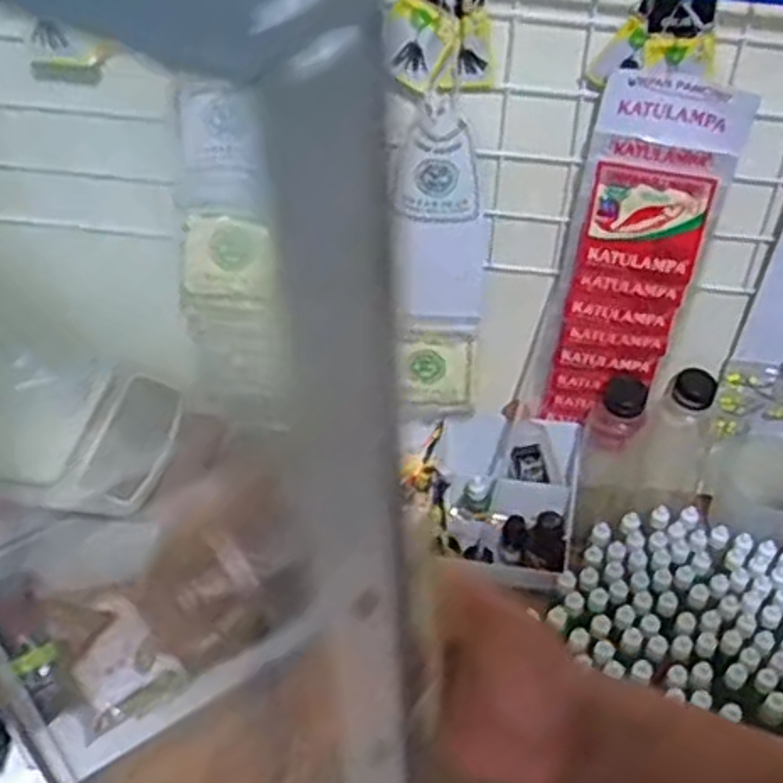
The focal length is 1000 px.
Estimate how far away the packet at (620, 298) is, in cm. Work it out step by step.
Edge pixels: (657, 144), (579, 423)
Actual size: about 26.3 cm
Apparent size = sqrt((657 - 579)^2 + (423 - 144)^2) = 290 px
Distance from the camera = focal length * actual size / apparent size = 1000 * 26.3 / 290 = 90.7 cm
